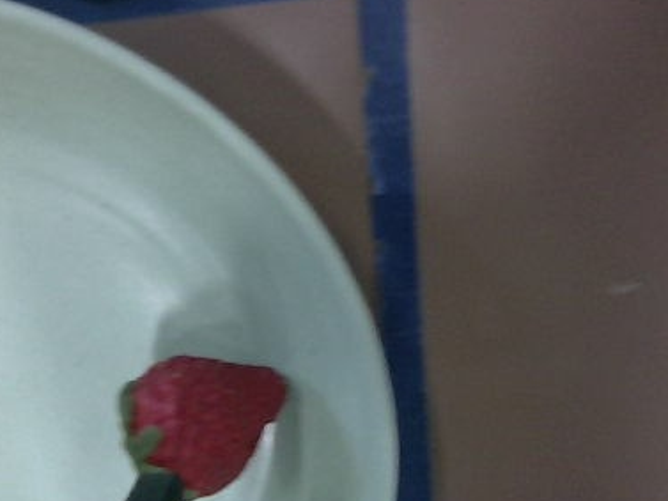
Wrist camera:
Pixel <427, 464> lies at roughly 8.1 inches from the camera.
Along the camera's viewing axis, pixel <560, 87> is 6.8 inches out.
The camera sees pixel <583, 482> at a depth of 8.0 inches.
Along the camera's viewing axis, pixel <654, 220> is 7.1 inches out.
